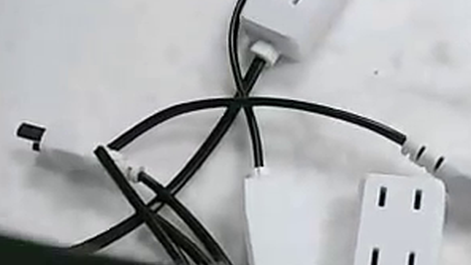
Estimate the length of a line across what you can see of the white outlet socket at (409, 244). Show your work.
True size ~ 2.9 cm
Opposite edges: (355, 239), (440, 247)
Apparent size = sqrt((440 - 355)**2 + (247 - 239)**2) = 85 px
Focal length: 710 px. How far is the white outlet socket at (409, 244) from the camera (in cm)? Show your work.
Distance = focal length * true size / apparent size = 710 * 2.9 / 85 = 24.2 cm
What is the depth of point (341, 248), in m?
0.26
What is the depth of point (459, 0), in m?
0.29
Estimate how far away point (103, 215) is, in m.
0.28
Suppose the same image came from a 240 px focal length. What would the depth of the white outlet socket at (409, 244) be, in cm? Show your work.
Distance = focal length * true size / apparent size = 240 * 2.9 / 85 = 8.2 cm
